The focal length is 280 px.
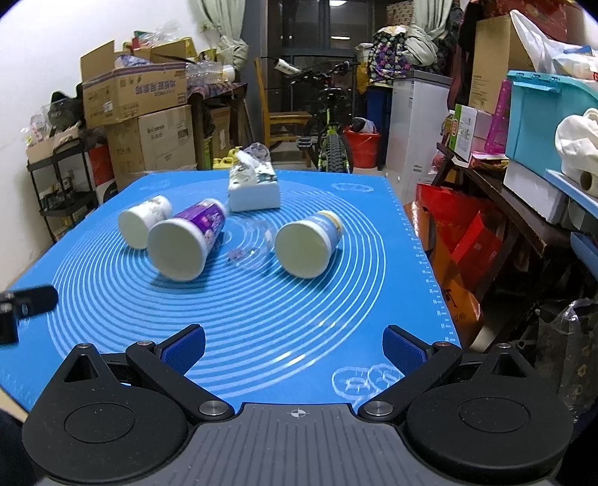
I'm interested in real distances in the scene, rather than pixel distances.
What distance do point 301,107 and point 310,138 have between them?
1849mm

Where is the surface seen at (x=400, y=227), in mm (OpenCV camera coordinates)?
(173, -62, 443)

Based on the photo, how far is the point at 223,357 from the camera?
0.24 meters

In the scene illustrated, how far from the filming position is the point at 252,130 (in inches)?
82.19

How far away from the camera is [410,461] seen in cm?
4.0

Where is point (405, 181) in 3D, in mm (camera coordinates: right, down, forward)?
(621, -472, 1467)

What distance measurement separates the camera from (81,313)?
0.27 meters

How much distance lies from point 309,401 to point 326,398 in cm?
1.4

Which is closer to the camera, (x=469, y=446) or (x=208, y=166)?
(x=469, y=446)

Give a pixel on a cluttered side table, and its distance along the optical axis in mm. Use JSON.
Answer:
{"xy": [523, 209], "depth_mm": 524}

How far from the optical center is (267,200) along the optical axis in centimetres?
47.7

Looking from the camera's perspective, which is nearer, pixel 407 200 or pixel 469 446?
pixel 469 446

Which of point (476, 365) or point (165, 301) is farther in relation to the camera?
point (165, 301)

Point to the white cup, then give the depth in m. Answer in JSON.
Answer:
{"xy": [144, 222], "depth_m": 0.358}

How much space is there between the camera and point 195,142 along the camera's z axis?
4.488 feet

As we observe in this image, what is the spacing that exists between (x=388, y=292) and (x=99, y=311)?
352mm

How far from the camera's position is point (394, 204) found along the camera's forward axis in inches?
20.32

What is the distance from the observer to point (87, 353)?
7.1 centimetres

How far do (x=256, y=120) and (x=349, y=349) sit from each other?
225.8cm

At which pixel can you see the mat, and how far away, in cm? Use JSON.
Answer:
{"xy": [261, 318], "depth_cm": 28.4}
